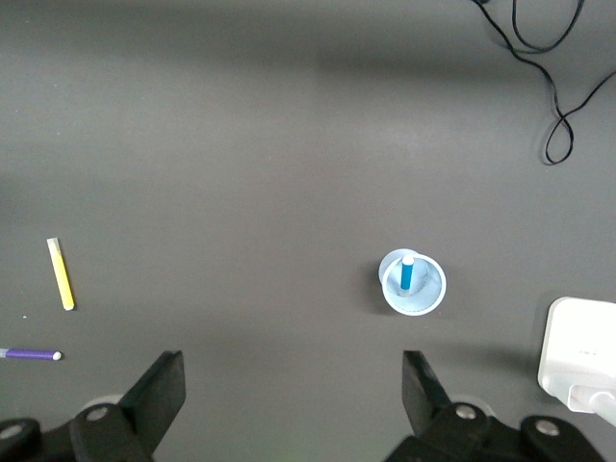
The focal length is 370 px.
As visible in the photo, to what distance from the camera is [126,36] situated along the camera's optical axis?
0.62m

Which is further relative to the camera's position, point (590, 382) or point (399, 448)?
point (590, 382)

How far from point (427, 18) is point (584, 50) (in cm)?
24.8

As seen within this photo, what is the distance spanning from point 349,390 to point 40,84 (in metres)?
0.76

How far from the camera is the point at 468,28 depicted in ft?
1.92

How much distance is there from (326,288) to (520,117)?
418mm

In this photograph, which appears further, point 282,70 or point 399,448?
point 282,70

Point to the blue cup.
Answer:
[414, 281]

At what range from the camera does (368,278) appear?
2.075 feet

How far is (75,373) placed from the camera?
2.244ft

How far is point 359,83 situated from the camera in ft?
1.98

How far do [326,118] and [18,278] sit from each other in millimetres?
624

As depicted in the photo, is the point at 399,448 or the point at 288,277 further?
the point at 288,277

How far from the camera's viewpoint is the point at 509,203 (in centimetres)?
60.6

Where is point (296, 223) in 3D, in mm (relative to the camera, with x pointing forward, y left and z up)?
(631, 23, 15)

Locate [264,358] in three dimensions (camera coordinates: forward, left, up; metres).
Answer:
(0.658, 0.082, -0.223)

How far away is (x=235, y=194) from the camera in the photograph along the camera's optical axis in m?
0.63

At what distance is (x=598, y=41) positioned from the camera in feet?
1.88
